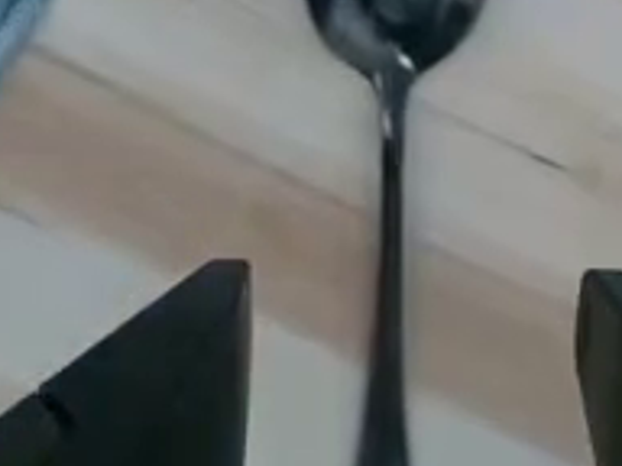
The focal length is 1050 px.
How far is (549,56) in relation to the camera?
246mm

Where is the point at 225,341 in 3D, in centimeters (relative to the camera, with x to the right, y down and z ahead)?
(-0.7, 0.9, 9.0)

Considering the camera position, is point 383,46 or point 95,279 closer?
point 383,46

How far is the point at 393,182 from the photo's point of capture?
0.820 feet

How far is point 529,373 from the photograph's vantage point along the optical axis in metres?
0.267

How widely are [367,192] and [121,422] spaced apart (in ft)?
0.609

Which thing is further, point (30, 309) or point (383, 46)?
point (30, 309)

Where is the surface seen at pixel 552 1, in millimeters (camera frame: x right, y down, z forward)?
(57, -55, 243)

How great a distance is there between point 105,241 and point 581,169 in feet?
0.382

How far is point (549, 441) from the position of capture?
10.70 inches

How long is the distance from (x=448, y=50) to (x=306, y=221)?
0.054m

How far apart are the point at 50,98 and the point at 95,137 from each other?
0.014m

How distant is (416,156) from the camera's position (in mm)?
252

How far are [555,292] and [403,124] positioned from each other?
0.057 metres

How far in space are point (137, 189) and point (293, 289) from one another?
0.045 metres

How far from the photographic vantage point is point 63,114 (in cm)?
24.8

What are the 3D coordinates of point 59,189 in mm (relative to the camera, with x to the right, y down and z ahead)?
(-60, -11, 253)

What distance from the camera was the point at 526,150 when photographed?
0.252 metres

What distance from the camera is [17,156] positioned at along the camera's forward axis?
0.250 meters

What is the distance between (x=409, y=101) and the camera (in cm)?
24.8
